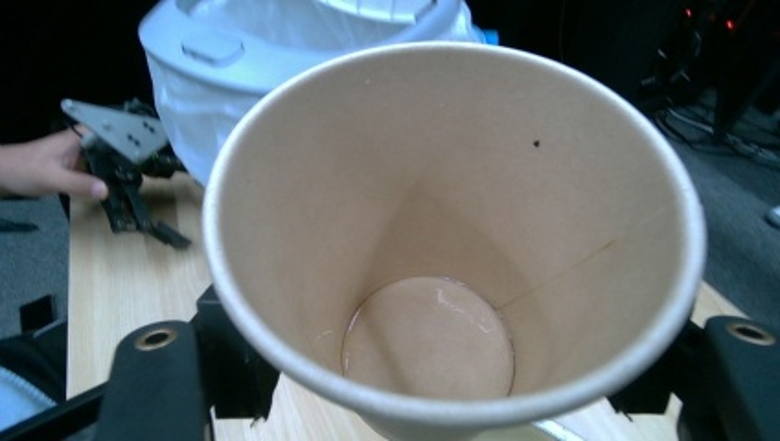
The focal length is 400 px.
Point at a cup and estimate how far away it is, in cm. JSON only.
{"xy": [451, 228], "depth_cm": 14.3}
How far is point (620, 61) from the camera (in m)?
1.509
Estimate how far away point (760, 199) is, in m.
1.429
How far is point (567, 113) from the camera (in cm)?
8.7
